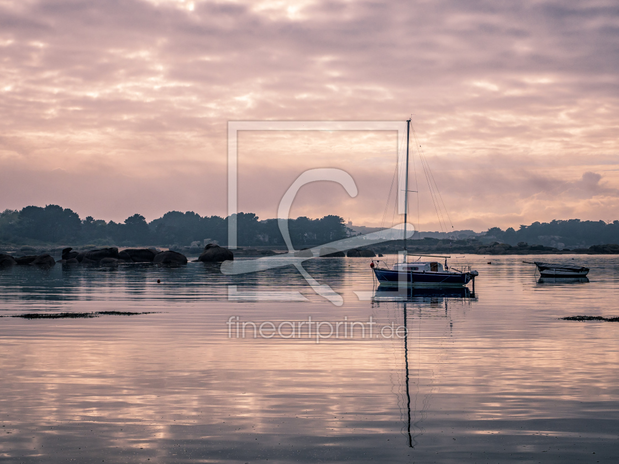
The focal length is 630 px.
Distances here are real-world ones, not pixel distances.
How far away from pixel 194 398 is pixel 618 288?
211 feet

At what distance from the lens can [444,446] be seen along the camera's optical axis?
13.3 meters

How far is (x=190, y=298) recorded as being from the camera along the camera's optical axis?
5454 cm

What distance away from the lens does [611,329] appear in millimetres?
32991

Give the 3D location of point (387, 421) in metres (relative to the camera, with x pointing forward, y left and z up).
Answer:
(15.27, -1.89, -4.62)

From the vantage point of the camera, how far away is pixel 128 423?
14936 millimetres

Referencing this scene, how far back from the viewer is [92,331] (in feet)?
106

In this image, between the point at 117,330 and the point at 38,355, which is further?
the point at 117,330

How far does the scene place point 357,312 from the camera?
43.0 m

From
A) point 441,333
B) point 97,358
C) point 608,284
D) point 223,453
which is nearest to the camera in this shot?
point 223,453

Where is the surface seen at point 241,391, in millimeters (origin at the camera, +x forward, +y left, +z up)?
(18463, 2005, -4707)

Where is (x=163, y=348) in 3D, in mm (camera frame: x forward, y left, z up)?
(26561, 6148, -4941)

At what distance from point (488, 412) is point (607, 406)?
3348mm

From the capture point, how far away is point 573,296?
5901cm

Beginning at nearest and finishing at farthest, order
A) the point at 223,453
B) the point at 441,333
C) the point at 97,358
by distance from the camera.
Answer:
the point at 223,453 < the point at 97,358 < the point at 441,333

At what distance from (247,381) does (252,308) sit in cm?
2617

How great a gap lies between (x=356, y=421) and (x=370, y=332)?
17104 millimetres

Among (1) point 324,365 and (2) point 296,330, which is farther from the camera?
(2) point 296,330

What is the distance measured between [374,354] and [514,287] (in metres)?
52.8

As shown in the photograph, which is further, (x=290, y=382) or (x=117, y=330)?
(x=117, y=330)

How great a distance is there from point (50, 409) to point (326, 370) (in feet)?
29.5

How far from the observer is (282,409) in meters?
16.4

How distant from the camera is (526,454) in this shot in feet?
41.4
